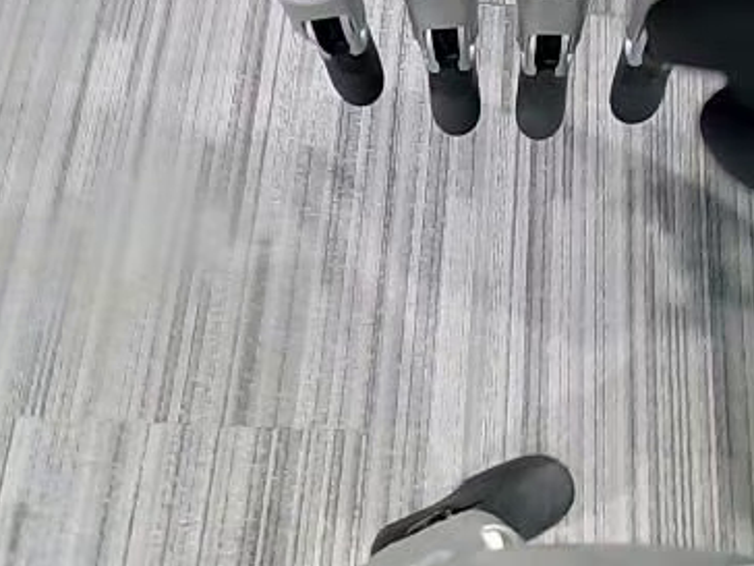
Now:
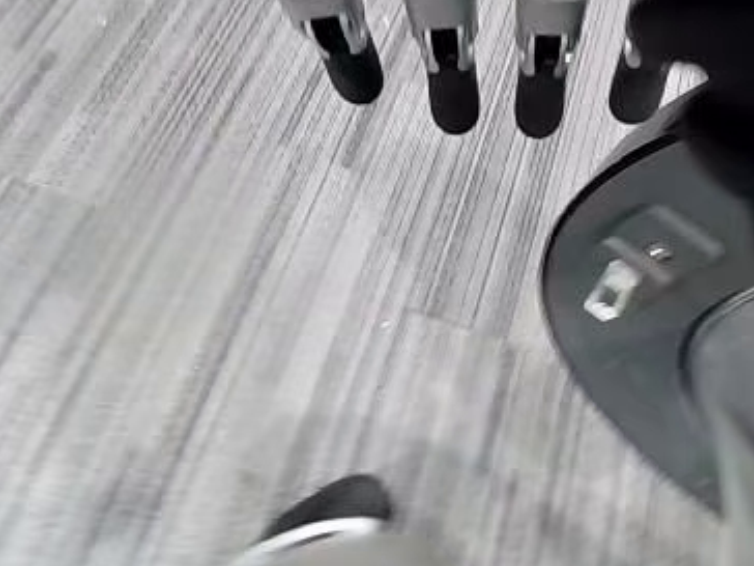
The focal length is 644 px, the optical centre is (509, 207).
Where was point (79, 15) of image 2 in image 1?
out of view
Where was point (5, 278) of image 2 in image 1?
[80, 26]
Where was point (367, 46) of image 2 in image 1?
on the gripper
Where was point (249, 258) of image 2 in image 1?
out of view
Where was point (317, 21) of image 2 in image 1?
on the gripper
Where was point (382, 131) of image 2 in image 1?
out of view
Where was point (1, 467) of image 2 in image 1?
[125, 160]
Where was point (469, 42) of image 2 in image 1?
on the gripper
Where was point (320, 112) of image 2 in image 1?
out of view
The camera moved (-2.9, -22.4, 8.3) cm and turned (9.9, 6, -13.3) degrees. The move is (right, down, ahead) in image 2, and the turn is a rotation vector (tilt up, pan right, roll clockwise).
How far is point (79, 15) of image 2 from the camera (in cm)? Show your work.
Same point in image 1: out of view, so can't triangulate
Estimated depth ≈ 61.3 cm
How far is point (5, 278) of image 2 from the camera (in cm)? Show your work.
Same point in image 1: (80, 26)
Lens distortion: small
Without the rotation = (80, 26) rotated by (-9.9, -6, 13.3) degrees = (43, 29)
Parallax in y = 29 − 278 = -249 px
Pixels from centre = 29 − 207 = -178 px
Depth = (focal length × move down − pixels from centre × move ahead) ÷ parallax = (644 × (-22.4) − (-178) × 8.3) ÷ (-249) = (-14425.6 − (-1477.4)) ÷ (-249) = -12948.2 ÷ (-249) = 52.0 cm
